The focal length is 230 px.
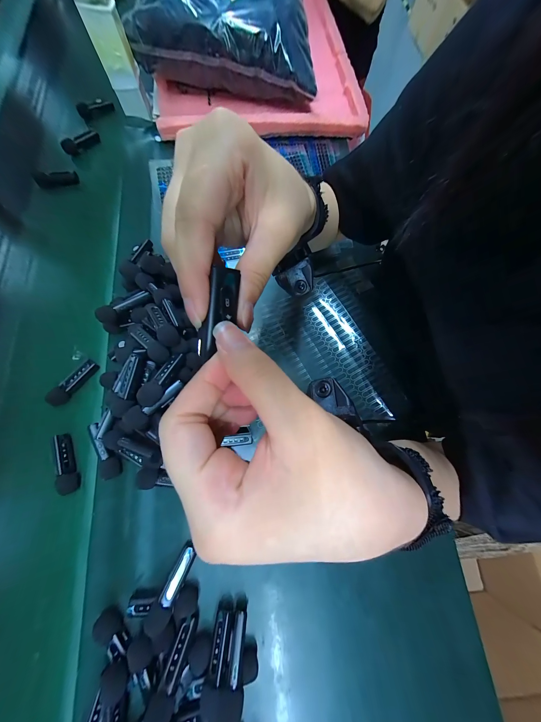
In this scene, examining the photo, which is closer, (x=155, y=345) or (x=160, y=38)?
(x=155, y=345)

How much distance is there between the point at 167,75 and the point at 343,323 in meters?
0.53

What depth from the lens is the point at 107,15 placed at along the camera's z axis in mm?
314

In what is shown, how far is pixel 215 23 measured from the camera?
0.34 metres

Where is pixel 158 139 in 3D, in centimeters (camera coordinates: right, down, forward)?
(-20.1, -39.8, 41.0)

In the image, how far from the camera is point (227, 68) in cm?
37.9

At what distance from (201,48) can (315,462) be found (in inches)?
23.90

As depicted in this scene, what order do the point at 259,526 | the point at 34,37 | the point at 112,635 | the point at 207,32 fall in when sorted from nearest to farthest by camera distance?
the point at 259,526 < the point at 112,635 < the point at 207,32 < the point at 34,37

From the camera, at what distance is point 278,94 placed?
1.308 feet

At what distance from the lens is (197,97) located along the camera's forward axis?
421mm

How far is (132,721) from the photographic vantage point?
202 mm

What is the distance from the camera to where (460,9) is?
124.5cm

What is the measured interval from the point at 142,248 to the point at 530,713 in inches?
38.99

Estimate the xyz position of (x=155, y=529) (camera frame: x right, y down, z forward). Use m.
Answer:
(-0.127, 0.184, 0.251)

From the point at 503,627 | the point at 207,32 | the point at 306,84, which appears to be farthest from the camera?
the point at 503,627

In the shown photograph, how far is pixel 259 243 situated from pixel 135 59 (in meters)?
0.56

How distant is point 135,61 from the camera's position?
14.85 inches

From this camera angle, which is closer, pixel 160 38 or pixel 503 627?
pixel 160 38

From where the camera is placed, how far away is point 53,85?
74.3 centimetres

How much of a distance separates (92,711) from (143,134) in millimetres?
737

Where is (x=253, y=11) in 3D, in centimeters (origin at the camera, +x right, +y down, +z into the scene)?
(-2.5, -51.6, 33.7)

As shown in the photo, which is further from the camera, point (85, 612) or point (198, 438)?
point (85, 612)

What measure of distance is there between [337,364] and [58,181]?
1.804ft
